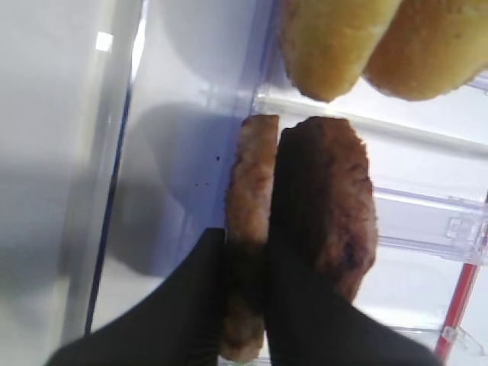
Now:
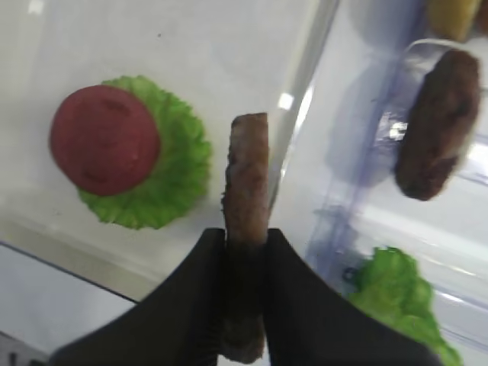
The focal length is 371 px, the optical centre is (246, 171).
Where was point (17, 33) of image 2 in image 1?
out of view
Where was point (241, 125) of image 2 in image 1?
moved
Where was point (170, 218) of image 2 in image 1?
out of view
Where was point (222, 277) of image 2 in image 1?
on the gripper
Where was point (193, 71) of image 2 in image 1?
out of view
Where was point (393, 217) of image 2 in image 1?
hidden
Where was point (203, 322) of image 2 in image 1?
on the gripper
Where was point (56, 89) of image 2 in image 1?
out of view
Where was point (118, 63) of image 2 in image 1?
out of view
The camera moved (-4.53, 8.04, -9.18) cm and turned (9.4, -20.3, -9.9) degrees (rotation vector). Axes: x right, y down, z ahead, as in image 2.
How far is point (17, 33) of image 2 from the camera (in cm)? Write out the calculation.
Same point in image 1: out of view, so can't triangulate
Depth ≈ 30.9 cm
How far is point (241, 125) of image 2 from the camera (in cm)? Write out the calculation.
Same point in image 1: it moved, so can't triangulate
Depth ≈ 11.5 cm
